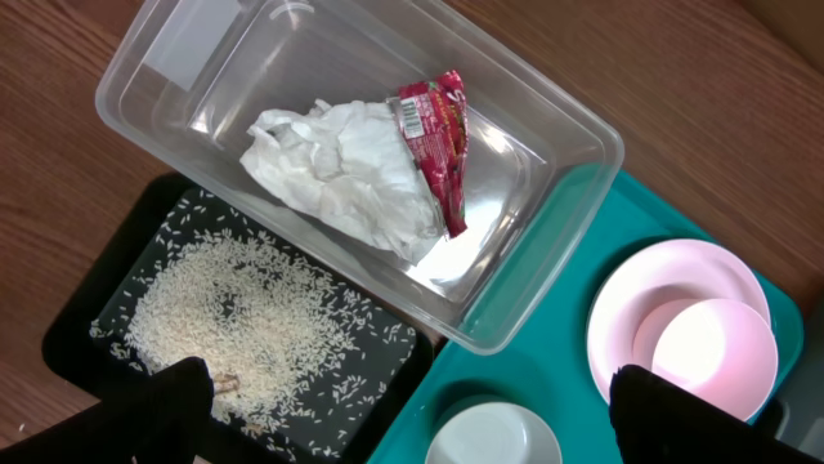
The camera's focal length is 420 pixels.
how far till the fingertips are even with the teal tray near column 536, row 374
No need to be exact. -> approx. 23 cm
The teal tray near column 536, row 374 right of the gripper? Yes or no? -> yes
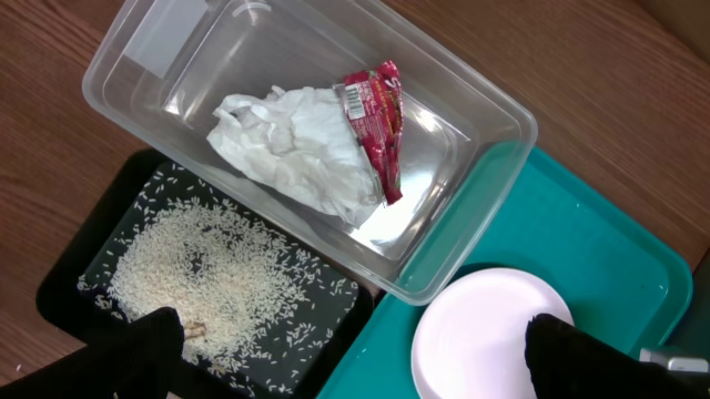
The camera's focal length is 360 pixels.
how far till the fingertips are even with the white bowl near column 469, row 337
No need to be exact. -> approx. 22 cm
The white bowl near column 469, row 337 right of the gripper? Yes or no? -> yes
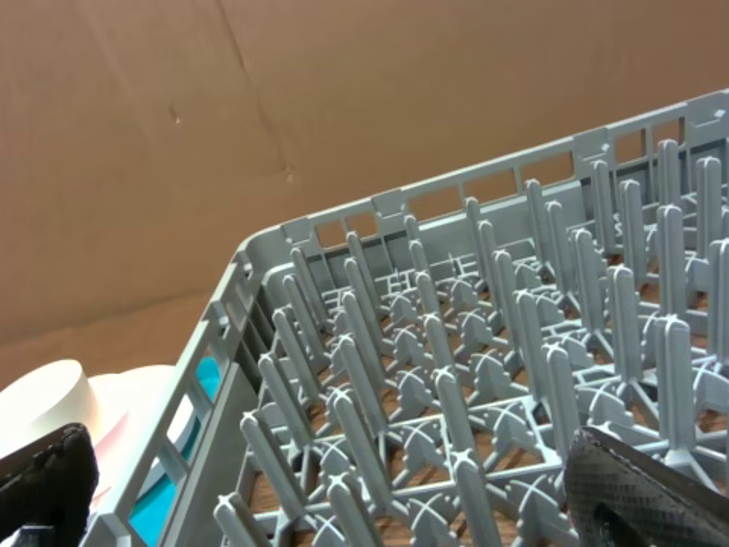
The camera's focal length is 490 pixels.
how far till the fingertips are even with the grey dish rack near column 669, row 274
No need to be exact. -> approx. 22 cm
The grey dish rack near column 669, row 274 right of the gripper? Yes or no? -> yes
